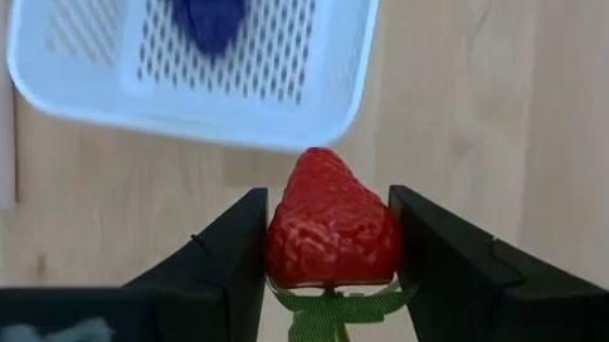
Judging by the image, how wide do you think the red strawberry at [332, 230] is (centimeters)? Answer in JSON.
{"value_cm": 2.8}
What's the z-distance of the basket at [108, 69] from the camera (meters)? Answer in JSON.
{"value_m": 0.237}
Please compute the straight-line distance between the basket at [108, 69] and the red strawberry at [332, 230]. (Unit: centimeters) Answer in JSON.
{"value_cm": 19.8}
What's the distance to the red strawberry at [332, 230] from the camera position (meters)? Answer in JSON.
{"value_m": 0.087}
